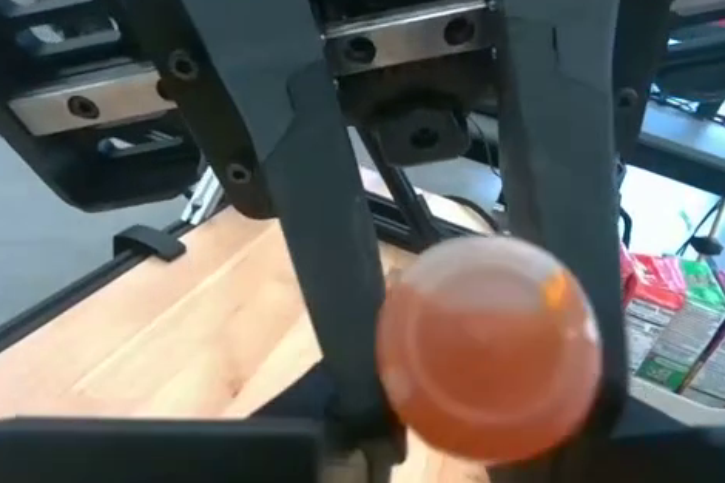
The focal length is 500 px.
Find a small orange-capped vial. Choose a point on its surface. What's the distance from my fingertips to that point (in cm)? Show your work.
Where the fingertips would meet: pixel (442, 320), depth ≈ 10.9 cm
Small orange-capped vial: pixel (471, 300), depth ≈ 5.6 cm
Forward = object depth − fingertip depth = 5.6 − 10.9 = -5.3 cm
Right of the fingertips ≈ -0.2 cm
Down from the fingertips ≈ -1.1 cm
Total distance = √(forward² + right² + down²) = √((-5.3)² + (-0.2)² + (-1.1)²) = 5.4 cm
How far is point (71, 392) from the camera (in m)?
0.318
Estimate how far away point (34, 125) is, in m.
0.110
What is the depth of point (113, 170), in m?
0.129
